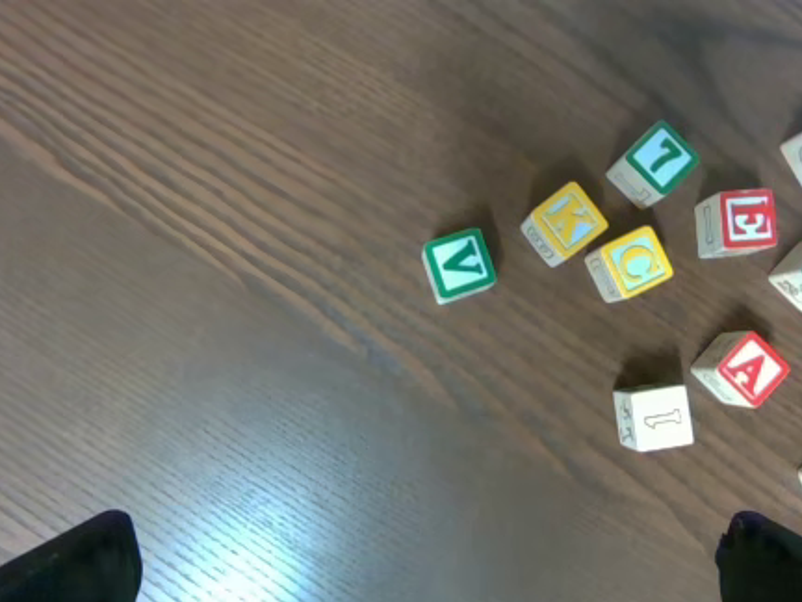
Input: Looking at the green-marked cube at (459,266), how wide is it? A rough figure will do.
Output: 3 centimeters
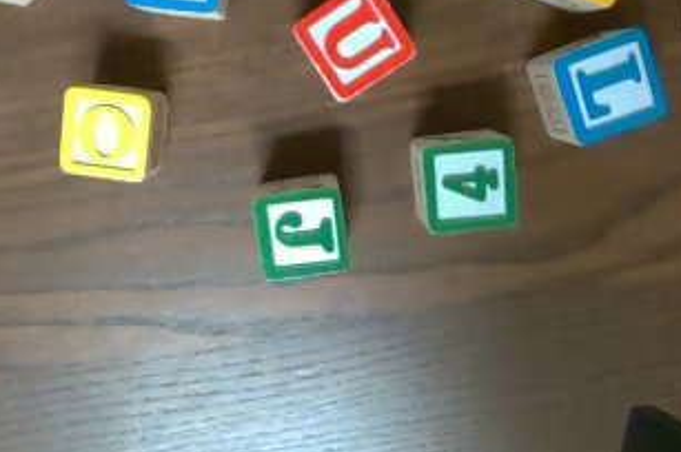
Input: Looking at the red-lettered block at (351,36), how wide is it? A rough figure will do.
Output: 3 centimeters
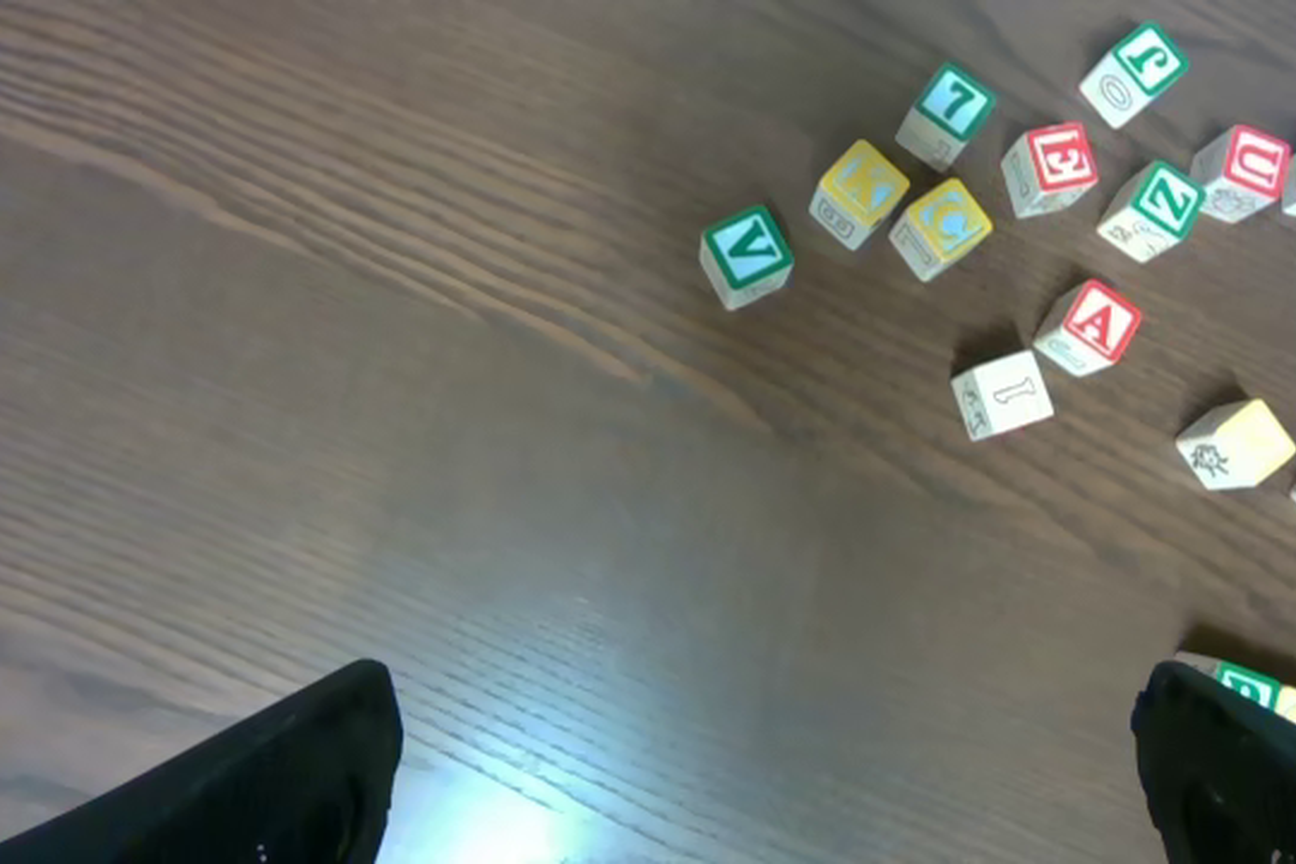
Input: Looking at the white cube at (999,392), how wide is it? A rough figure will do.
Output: 4 centimeters
